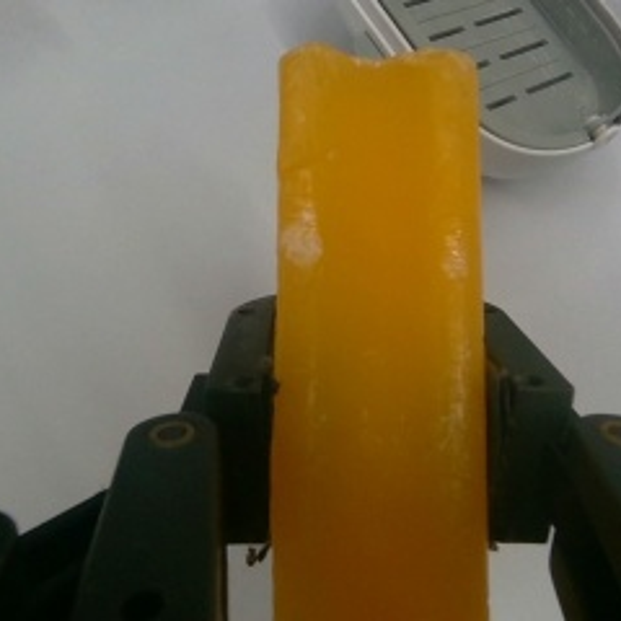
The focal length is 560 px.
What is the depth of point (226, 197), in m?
0.231
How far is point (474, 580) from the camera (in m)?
0.076
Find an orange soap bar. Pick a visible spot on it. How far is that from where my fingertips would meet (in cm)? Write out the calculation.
Where the fingertips would meet: pixel (359, 342), depth ~ 11.2 cm
Orange soap bar: pixel (379, 474), depth ~ 7.7 cm
Forward = object depth - fingertip depth = 7.7 - 11.2 = -3.5 cm
Right of the fingertips ~ 0.0 cm
Down from the fingertips ~ 1.6 cm
Straight-line distance = sqrt(forward**2 + right**2 + down**2) = sqrt((-3.5)**2 + 0.0**2 + 1.6**2) = 3.8 cm
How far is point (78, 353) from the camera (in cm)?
21.8
